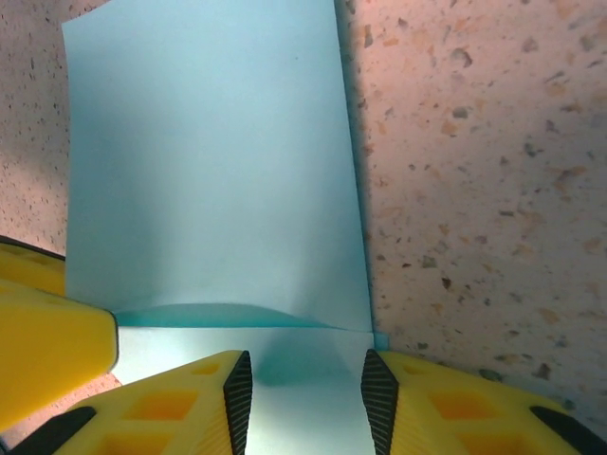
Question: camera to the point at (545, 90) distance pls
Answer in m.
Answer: 0.065

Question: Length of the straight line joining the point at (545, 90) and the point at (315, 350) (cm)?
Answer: 7.7

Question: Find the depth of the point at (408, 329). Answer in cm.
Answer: 8.7

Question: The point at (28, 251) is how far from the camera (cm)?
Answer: 13.3

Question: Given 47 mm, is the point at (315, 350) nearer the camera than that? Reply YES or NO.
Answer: NO

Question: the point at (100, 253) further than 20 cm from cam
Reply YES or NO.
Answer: NO

